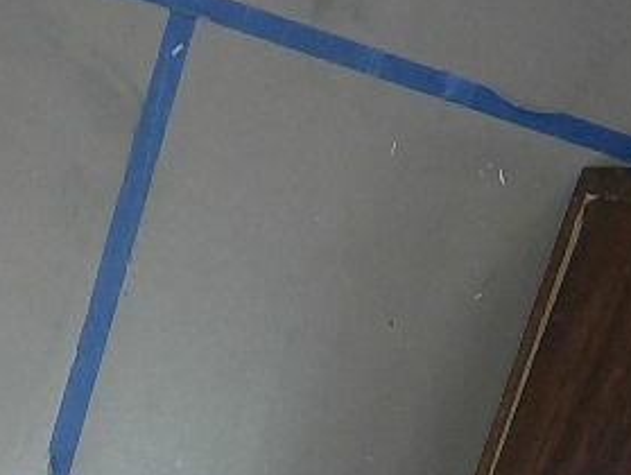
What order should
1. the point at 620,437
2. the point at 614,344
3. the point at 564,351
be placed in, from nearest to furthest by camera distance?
the point at 620,437
the point at 614,344
the point at 564,351

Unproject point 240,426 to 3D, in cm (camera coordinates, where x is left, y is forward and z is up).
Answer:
(2.9, 40.2, -7.3)

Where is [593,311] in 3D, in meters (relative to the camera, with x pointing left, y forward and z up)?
(-0.098, 0.376, -0.026)

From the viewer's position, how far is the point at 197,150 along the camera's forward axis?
38.9 cm

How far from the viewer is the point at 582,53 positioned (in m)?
0.418

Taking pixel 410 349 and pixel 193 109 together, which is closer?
pixel 193 109

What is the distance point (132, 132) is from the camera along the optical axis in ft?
1.259

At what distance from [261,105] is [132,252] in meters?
0.072

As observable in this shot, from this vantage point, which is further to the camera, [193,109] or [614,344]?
[193,109]

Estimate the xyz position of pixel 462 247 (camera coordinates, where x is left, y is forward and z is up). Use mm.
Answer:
(-57, 414, -4)

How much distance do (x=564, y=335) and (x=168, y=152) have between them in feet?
0.526

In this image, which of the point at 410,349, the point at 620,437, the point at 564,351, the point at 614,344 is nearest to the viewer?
the point at 620,437

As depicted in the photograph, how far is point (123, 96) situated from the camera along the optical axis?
38.2 cm

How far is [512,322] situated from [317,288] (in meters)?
0.081

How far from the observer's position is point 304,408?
407 millimetres

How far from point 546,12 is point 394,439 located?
0.175 metres

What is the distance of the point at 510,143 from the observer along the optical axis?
1.361ft

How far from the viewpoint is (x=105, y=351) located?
1.274 feet

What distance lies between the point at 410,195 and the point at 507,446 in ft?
0.340

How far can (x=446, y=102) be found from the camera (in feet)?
1.339

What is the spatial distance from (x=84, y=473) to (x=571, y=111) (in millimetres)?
234

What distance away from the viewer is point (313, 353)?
15.96 inches

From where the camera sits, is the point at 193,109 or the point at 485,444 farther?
the point at 485,444
